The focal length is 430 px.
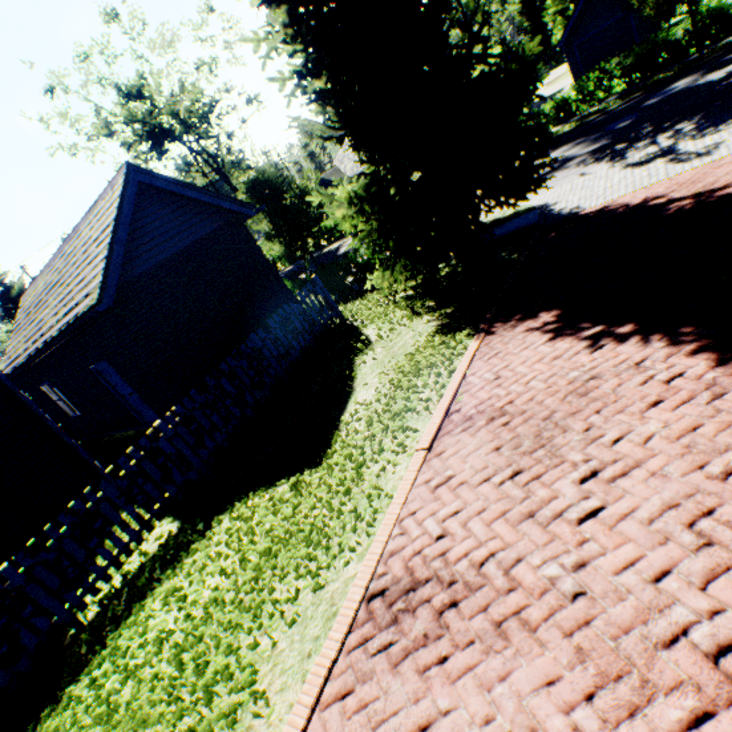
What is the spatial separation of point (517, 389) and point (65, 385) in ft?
47.6

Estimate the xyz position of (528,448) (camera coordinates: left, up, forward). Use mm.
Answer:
(-1723, -863, 4614)

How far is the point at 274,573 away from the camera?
488 cm

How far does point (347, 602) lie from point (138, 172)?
1077cm

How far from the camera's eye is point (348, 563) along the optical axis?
4.50 metres

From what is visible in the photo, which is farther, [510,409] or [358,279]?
[358,279]

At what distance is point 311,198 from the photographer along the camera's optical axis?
10317 millimetres

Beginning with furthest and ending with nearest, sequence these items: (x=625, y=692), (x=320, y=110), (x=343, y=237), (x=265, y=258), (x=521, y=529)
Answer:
1. (x=343, y=237)
2. (x=265, y=258)
3. (x=320, y=110)
4. (x=521, y=529)
5. (x=625, y=692)

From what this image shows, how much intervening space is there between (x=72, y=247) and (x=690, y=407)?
48.7 ft

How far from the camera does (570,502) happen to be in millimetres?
3776

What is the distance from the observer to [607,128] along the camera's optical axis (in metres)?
17.8

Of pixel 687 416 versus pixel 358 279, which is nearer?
pixel 687 416

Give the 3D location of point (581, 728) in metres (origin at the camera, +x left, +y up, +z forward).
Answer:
(-1.22, -2.06, 2.54)

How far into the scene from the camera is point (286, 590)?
15.2 feet

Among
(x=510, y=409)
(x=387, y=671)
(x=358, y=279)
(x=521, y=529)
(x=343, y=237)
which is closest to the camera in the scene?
(x=387, y=671)

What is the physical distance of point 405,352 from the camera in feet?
29.3

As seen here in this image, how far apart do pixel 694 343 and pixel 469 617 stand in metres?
3.79

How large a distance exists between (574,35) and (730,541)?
1462 inches

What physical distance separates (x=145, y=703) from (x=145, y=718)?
0.39ft

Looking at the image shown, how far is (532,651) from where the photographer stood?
2983 millimetres

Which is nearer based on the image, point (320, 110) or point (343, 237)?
point (320, 110)

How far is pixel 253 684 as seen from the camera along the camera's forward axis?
3.86 meters

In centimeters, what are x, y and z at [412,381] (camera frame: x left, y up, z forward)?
(-80, -25, 743)
